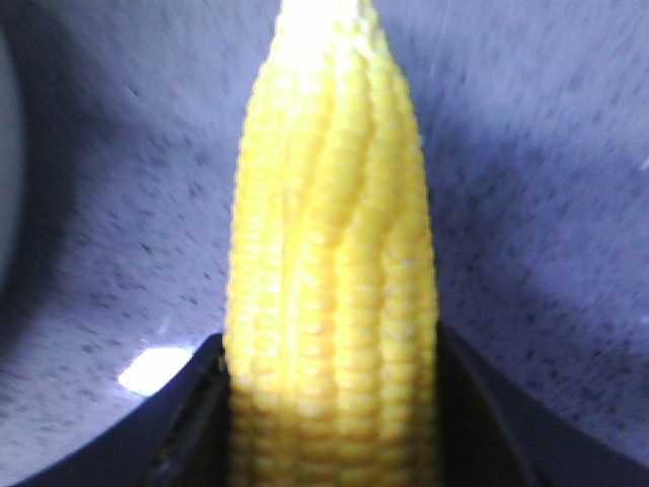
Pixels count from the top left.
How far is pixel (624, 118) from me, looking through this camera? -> 0.18 m
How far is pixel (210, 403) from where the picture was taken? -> 0.08 m
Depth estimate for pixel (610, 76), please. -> 0.18 m
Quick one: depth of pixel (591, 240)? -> 0.17 m
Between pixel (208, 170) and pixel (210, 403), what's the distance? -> 0.12 m
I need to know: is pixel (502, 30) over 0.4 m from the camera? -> no
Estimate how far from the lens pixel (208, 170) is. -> 0.19 m
